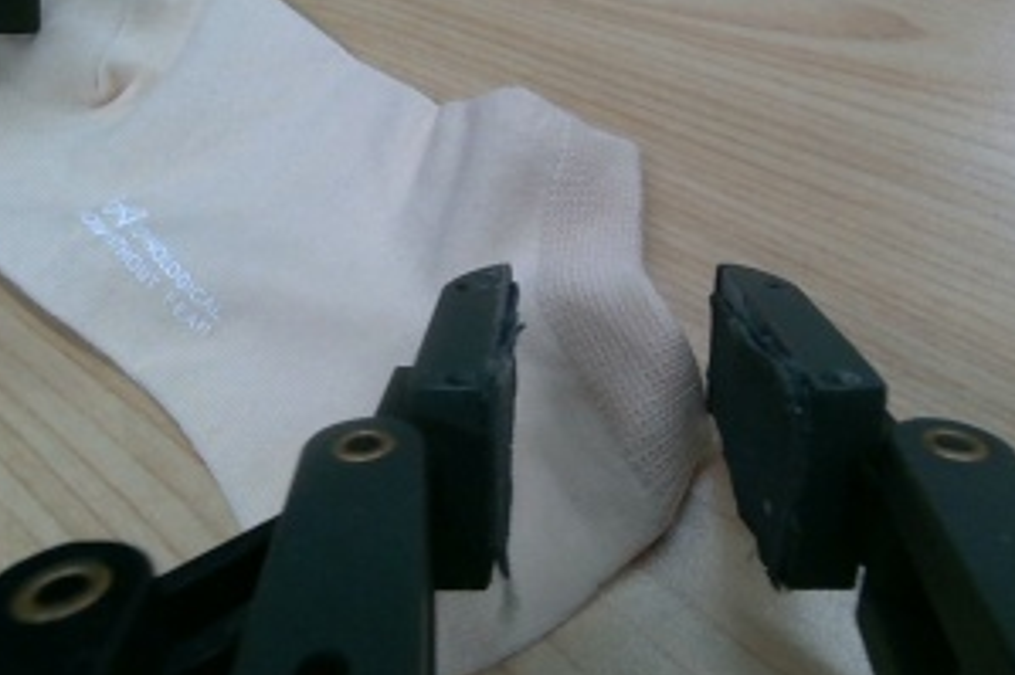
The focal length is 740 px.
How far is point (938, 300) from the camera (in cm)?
12.0
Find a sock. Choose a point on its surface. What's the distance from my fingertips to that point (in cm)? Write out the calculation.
Where the fingertips would meet: pixel (613, 344), depth ≈ 11.2 cm
Sock: pixel (229, 198), depth ≈ 14.3 cm
Ahead = object depth - fingertip depth = 14.3 - 11.2 = 3.1 cm
Right of the fingertips ≈ -7.2 cm
Down from the fingertips ≈ -2.6 cm
Total distance = sqrt(ahead^2 + right^2 + down^2) = sqrt(3.1^2 + (-7.2)^2 + (-2.6)^2) = 8.3 cm
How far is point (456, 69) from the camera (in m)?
0.163
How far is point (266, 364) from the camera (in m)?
0.125
